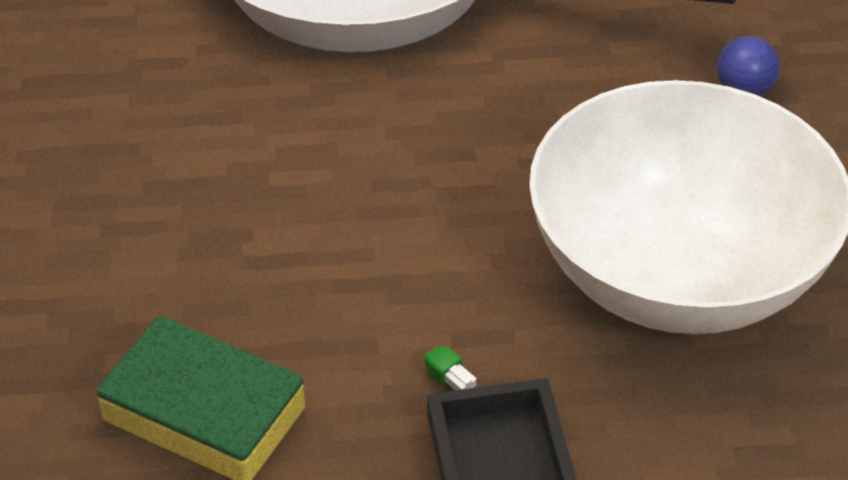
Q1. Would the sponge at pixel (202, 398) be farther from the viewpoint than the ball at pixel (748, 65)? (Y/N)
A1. N

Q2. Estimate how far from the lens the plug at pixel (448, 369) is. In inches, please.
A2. 40.1 in

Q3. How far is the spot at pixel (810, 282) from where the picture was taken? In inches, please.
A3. 39.1 in

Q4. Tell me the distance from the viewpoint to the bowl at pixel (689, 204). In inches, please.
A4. 44.0 in

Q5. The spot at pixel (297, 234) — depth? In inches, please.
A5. 43.8 in

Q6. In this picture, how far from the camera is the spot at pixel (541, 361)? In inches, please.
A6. 40.9 in

